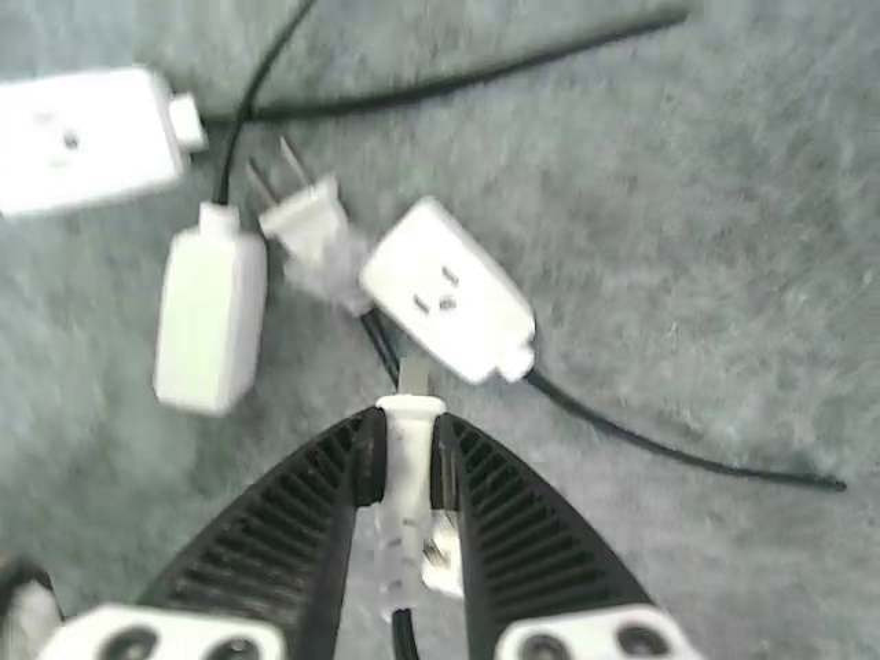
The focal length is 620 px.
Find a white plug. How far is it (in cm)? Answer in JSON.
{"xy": [429, 274], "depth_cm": 17.5}
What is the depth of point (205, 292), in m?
0.169
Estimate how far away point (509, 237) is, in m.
0.191
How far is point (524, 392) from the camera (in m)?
0.209
